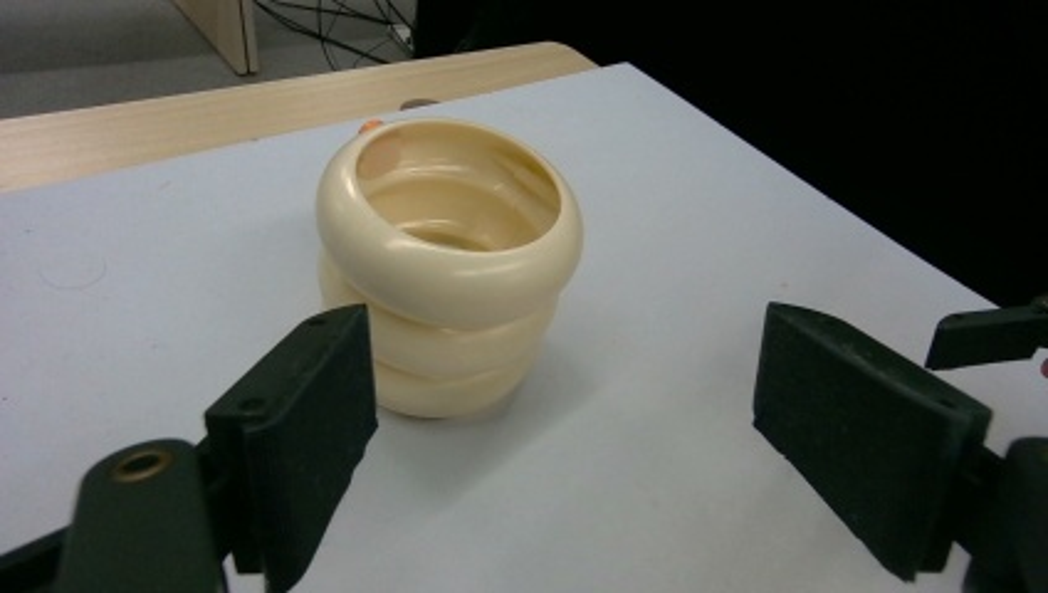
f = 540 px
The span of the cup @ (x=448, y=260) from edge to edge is 0.100 meters.
